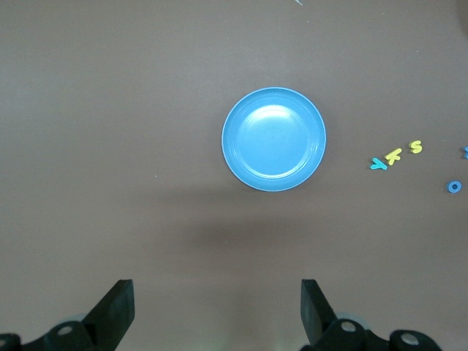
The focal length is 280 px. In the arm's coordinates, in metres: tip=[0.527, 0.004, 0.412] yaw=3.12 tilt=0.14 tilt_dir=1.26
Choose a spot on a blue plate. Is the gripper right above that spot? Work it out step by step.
Blue plate: at (273, 142)
Spot straight below the gripper: (238, 165)
Offset right in the image: about 0.069 m
Offset up in the image: about 0.045 m
Image right, in the arm's axes = (cos(yaw), sin(yaw)) = (cos(3.12), sin(3.12)) = (-1.000, 0.022)
Image up, in the arm's axes = (-sin(yaw), cos(yaw)) = (-0.022, -1.000)
Move = offset right * image right + offset up * image up = 0.069 * (-1.000, 0.022) + 0.045 * (-0.022, -1.000) = (-0.070, -0.043) m
Target = tip + move = (0.527, 0.004) + (-0.070, -0.043) = (0.457, -0.039) m
Distance to move = sqrt((-0.070)^2 + (-0.043)^2) = 0.082 m
Lined up (within 0.02 m)? 0.082 >= 0.02, so no
